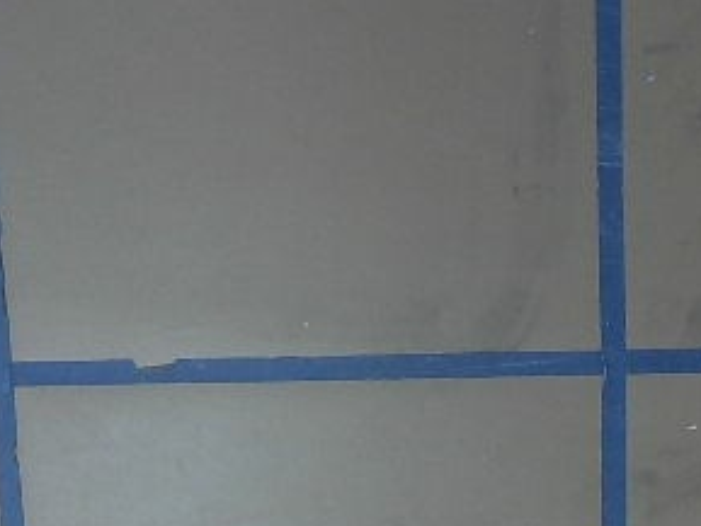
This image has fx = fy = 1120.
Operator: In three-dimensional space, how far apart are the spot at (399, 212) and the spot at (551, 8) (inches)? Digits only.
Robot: 3.8
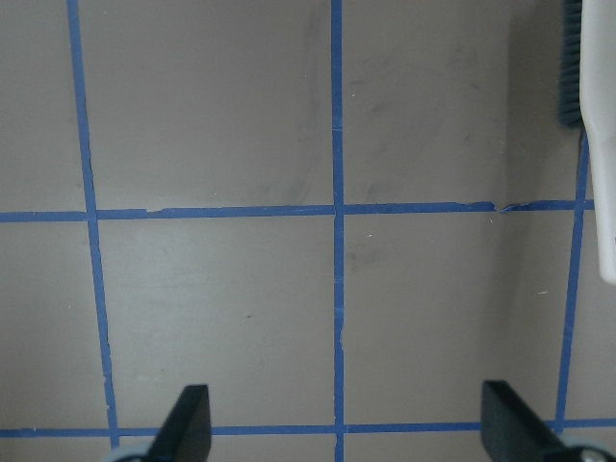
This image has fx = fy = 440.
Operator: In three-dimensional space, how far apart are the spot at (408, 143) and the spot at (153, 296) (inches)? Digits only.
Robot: 11.8
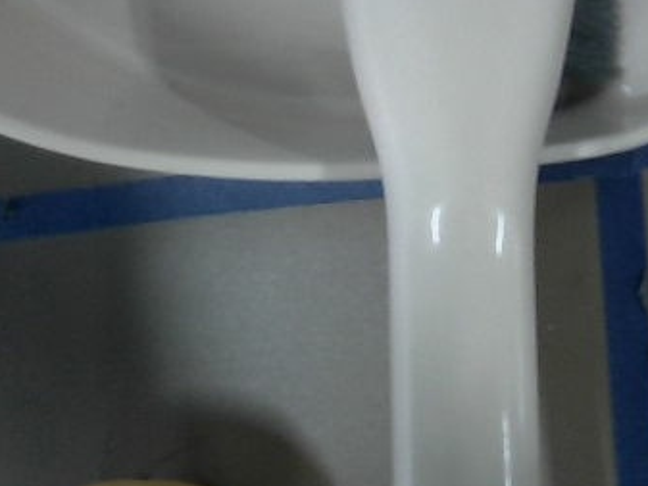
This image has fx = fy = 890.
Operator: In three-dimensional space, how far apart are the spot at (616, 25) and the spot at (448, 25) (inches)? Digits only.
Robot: 2.5
